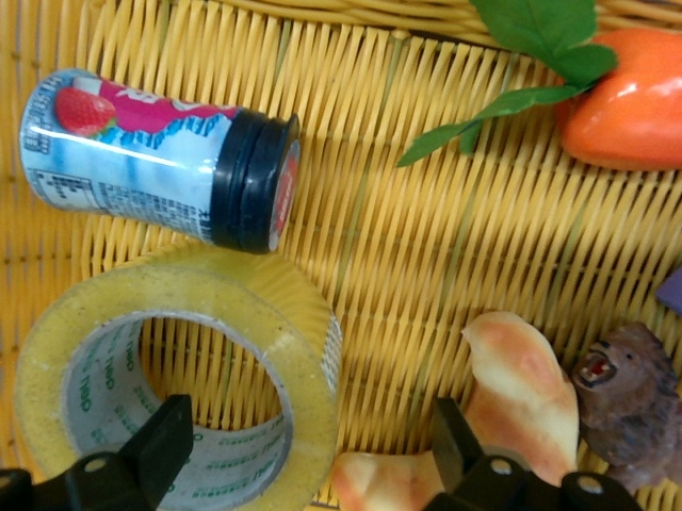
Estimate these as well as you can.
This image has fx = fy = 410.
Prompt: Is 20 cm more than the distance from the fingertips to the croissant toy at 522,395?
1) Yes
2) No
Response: 1

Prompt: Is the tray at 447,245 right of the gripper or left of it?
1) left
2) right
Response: 2

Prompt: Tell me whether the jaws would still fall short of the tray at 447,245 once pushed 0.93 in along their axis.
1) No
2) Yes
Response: 1

